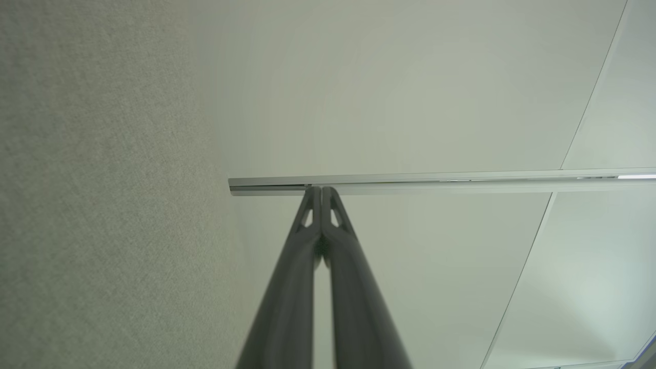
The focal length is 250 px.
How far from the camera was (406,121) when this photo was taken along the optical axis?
66.3 cm

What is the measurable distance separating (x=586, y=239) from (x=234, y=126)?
113.7 cm

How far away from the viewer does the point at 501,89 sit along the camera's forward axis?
24.60 inches

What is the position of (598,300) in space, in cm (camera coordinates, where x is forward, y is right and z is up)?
(86.0, 99.0, -44.9)

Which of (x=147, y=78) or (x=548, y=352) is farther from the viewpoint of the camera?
(x=548, y=352)

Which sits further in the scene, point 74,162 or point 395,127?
point 395,127

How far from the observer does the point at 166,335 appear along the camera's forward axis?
0.741ft

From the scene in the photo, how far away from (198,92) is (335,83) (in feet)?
1.281

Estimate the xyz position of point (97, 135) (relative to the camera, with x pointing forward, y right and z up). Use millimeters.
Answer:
(165, -157, 29)

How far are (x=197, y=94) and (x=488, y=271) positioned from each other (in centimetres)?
100.1

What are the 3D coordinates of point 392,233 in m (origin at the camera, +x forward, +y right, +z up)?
(0.810, 0.209, -0.179)

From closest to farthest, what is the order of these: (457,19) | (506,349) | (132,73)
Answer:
(132,73)
(457,19)
(506,349)

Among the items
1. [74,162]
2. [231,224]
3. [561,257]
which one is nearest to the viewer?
[74,162]

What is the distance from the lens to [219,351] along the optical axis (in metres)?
0.324

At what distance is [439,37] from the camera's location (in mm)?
578

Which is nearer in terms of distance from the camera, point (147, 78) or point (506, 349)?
point (147, 78)

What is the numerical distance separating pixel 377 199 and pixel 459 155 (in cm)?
26.1

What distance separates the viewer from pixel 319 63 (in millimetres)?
606

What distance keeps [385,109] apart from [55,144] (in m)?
0.618

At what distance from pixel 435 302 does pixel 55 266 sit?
1047 mm

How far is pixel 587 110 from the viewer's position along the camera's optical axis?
621mm

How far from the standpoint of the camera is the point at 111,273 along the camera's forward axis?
173 millimetres

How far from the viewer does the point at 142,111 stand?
0.207m
